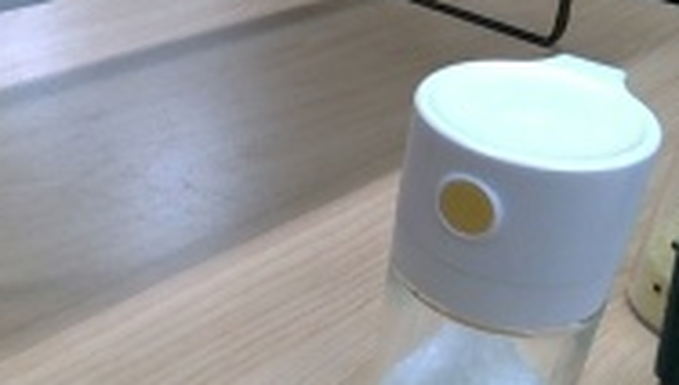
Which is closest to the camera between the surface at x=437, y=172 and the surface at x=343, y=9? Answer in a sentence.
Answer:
Comparing the surface at x=437, y=172 and the surface at x=343, y=9, the smaller distance from the camera belongs to the surface at x=437, y=172.
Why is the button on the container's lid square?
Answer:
It's actually round.
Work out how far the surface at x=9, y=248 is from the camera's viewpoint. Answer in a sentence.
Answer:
The surface at x=9, y=248 is at a depth of 41.1 cm.
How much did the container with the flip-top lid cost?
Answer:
The photo doesn't show what it cost.
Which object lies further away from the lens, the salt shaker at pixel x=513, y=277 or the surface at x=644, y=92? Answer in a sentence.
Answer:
Between the salt shaker at pixel x=513, y=277 and the surface at x=644, y=92, the one lying at greater depth is the surface at x=644, y=92.
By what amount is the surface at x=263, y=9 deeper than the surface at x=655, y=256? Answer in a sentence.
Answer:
Subtracting the depth of the surface at x=655, y=256 from that of the surface at x=263, y=9 gives 36.6 cm.
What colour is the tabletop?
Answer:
The tabletop is a light brown wood colour.
